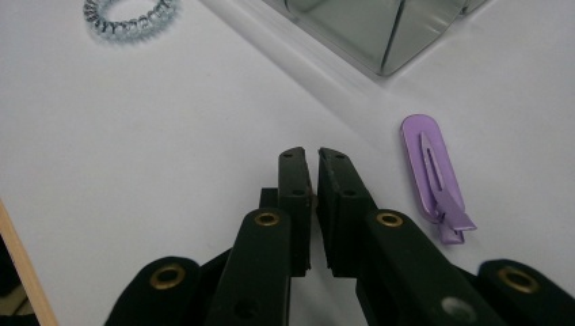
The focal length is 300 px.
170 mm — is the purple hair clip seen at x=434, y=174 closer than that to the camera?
yes
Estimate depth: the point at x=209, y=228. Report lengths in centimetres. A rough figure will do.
approximately 11 cm
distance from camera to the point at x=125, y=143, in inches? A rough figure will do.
approximately 5 in
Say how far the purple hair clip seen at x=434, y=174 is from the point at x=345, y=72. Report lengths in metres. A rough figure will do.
approximately 0.06 m
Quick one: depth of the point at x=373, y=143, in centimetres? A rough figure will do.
approximately 12 cm
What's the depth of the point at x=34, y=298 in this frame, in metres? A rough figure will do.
approximately 0.10 m
